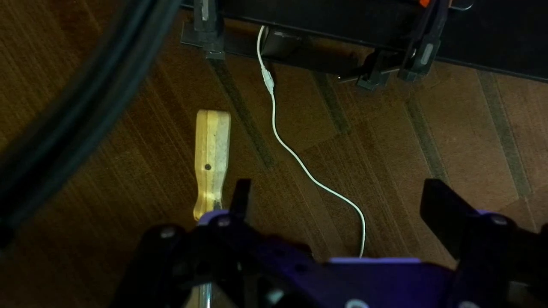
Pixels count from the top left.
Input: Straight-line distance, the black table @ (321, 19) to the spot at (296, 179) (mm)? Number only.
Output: 981
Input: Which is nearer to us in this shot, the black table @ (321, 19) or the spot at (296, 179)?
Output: black table @ (321, 19)
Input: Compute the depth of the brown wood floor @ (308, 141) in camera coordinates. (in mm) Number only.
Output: 1236
